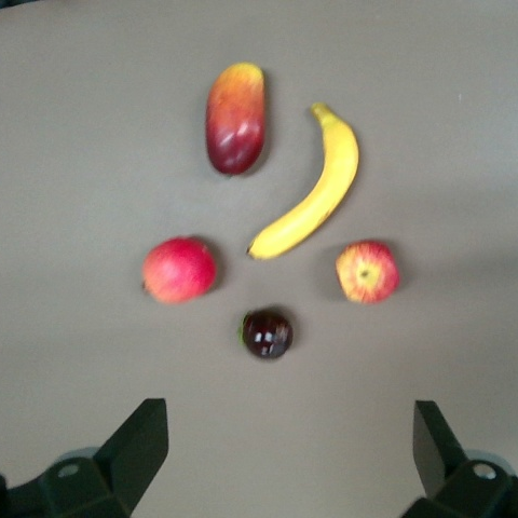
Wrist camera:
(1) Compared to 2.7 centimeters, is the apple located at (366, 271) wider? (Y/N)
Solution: Y.
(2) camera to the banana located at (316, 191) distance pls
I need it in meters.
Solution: 0.461 meters.
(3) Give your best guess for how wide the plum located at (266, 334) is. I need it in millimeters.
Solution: 57 millimeters.
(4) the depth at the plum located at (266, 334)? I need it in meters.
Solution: 0.474 meters.
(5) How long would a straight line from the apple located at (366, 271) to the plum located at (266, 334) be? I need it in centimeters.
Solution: 13.4 centimeters.
